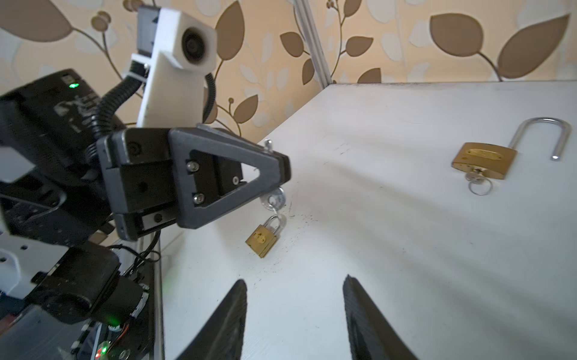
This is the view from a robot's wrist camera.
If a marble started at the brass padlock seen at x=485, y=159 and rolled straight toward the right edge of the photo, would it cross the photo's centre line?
No
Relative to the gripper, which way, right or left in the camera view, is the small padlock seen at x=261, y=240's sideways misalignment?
Left
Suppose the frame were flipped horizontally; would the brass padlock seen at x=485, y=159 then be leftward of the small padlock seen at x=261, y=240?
Yes
